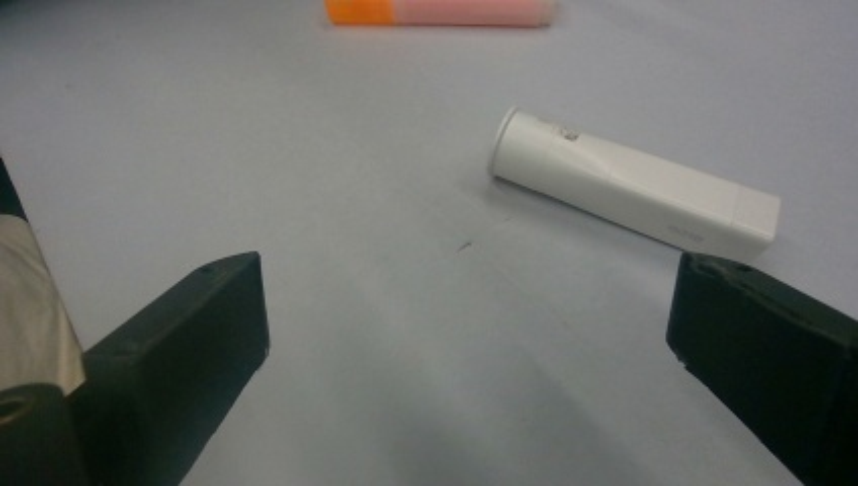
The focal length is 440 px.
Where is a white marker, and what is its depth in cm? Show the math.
Position in the image: (636, 191)
Endpoints: (494, 143), (774, 237)
Size in pixels = √((774 - 494)² + (237 - 143)²) = 295 px
True size ≈ 8.7 cm
Distance = focal length · true size / size in pixels = 440 · 8.7 / 295 = 13.0 cm
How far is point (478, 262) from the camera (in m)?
0.151
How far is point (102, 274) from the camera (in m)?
0.159
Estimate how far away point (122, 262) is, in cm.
16.2
